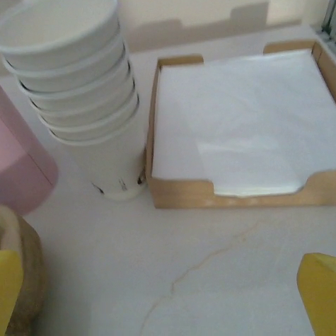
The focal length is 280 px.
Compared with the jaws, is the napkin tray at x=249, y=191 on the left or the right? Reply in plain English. In this image, the napkin tray at x=249, y=191 sits on the gripper's right.
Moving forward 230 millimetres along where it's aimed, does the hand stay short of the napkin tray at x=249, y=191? No.
